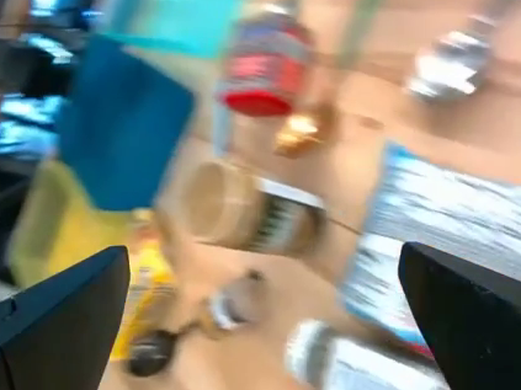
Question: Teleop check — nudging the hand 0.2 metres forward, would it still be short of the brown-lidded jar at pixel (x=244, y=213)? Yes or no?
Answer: no

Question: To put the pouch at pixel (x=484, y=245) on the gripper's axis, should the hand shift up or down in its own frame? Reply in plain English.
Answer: To aim directly at the pouch at pixel (x=484, y=245), the end effector must shift, in its own frame, down.

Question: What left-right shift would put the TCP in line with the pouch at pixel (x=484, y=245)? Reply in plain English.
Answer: The left/right displacement of the pouch at pixel (x=484, y=245) relative to the tool tip is 0.116 metres to the right.

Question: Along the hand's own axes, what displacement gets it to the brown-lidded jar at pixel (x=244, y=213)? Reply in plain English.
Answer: In gripper coordinates, the offset from the fingertips to the brown-lidded jar at pixel (x=244, y=213) is 0.006 metres to the left, 0.042 metres down and 0.137 metres forward.

